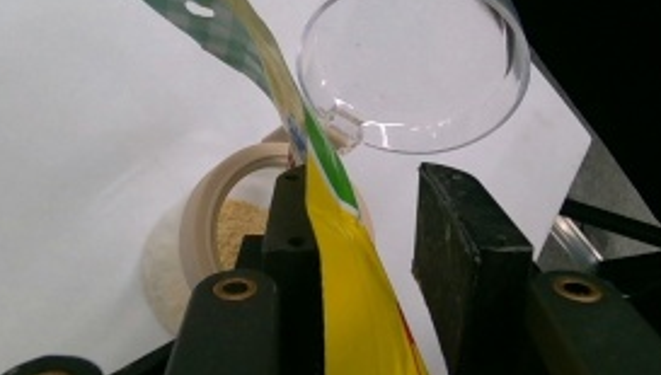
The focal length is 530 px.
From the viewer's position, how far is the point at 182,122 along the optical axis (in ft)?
0.96

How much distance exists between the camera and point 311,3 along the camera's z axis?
0.36 metres

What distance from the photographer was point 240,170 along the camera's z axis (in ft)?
0.67

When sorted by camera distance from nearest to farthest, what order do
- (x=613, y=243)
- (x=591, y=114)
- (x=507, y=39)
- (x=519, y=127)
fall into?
(x=507, y=39)
(x=519, y=127)
(x=591, y=114)
(x=613, y=243)

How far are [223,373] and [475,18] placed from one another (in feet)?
0.47

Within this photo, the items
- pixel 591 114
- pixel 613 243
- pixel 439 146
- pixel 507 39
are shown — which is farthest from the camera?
pixel 613 243

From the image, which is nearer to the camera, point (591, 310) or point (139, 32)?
point (591, 310)

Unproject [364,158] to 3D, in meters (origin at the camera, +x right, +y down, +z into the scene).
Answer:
(0.022, -0.019, 0.349)

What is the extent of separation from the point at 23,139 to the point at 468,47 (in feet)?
0.68

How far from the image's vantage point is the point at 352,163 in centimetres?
34.3

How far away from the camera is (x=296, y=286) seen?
8.5cm

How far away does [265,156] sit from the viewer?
0.683ft

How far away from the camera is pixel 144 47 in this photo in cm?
29.3

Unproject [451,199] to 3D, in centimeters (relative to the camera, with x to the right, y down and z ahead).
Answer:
(2.2, 0.2, 9.5)

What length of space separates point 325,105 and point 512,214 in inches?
9.86

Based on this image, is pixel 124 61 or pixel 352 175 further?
pixel 352 175

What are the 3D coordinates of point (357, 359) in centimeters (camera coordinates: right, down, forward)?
(0.4, 2.4, 7.4)

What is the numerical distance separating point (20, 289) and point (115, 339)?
0.157ft

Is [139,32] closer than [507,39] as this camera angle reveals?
No

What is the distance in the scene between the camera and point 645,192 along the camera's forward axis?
4.295ft

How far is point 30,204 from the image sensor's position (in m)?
0.24

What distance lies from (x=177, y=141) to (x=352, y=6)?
15.1 cm

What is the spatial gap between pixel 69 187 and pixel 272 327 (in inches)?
8.74
